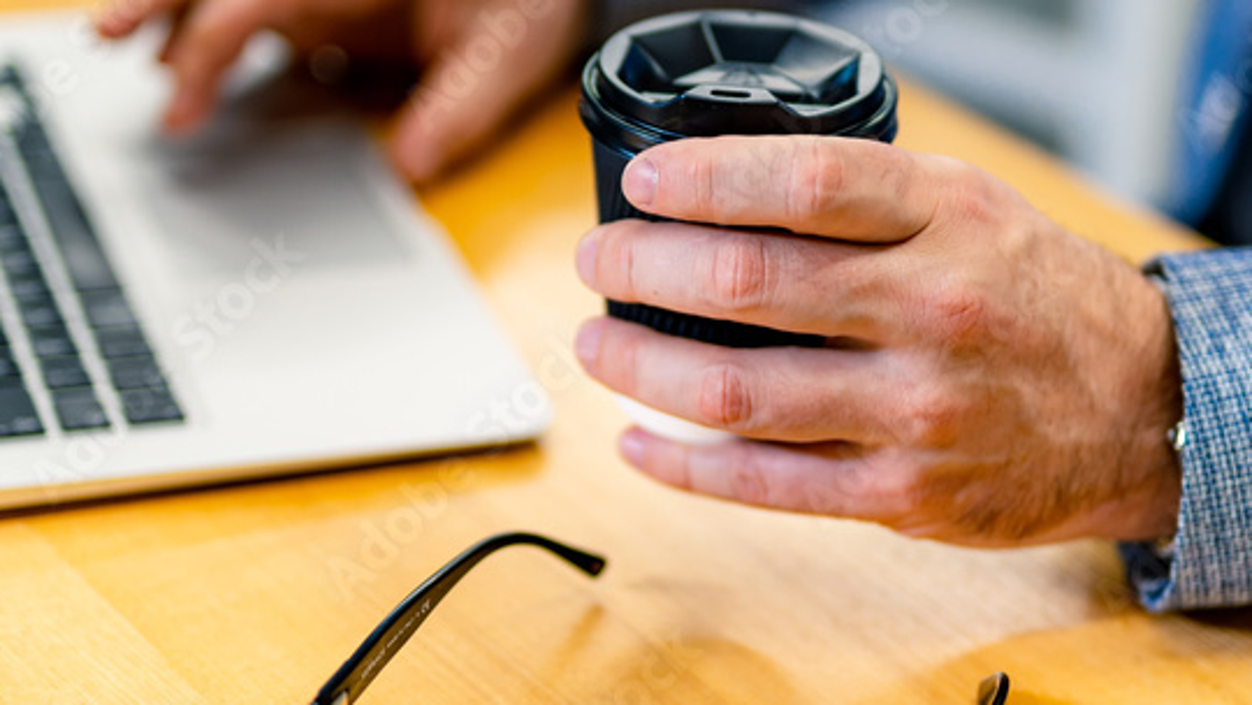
Quick check: width of the takeaway coffee cup at (724, 103)?
Answer: Around 3.0 in.
